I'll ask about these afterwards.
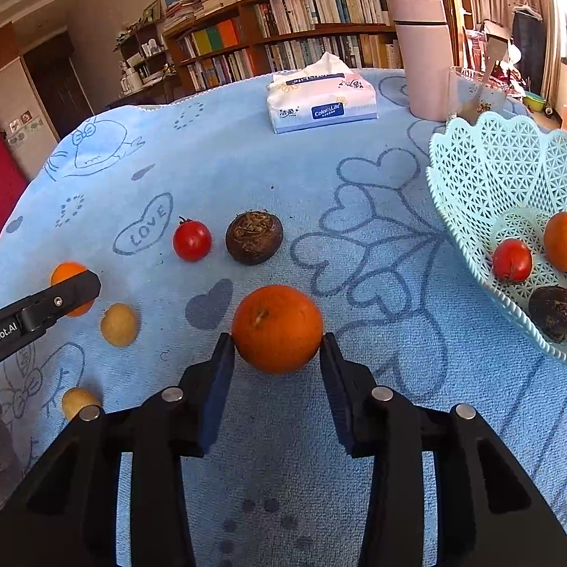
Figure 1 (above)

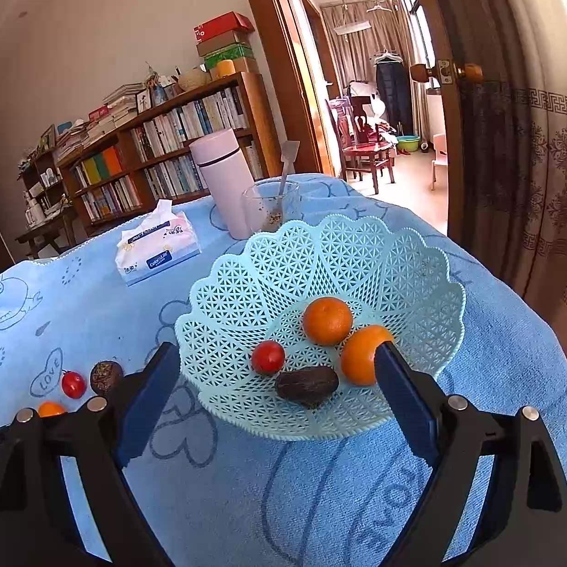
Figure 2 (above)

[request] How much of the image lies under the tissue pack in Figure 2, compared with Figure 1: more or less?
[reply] Less
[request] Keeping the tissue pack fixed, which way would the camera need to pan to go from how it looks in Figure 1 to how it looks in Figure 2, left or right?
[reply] Right
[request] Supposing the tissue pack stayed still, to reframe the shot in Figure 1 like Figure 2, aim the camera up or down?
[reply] Up
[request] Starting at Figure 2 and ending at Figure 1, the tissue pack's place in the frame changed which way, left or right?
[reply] Right
